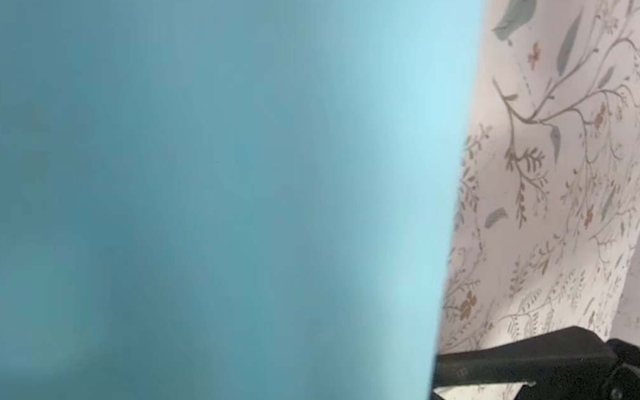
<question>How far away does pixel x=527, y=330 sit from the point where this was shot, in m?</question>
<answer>Approximately 0.270 meters.</answer>
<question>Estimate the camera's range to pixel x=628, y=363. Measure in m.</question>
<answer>Approximately 0.160 meters.</answer>
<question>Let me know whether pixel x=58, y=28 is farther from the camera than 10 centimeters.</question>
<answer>No.</answer>
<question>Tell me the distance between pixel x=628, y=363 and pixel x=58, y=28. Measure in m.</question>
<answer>Approximately 0.202 meters.</answer>
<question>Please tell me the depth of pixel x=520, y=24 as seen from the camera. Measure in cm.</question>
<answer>Approximately 16.4 centimeters.</answer>
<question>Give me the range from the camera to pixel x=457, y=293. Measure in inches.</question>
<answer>Approximately 7.0 inches.</answer>
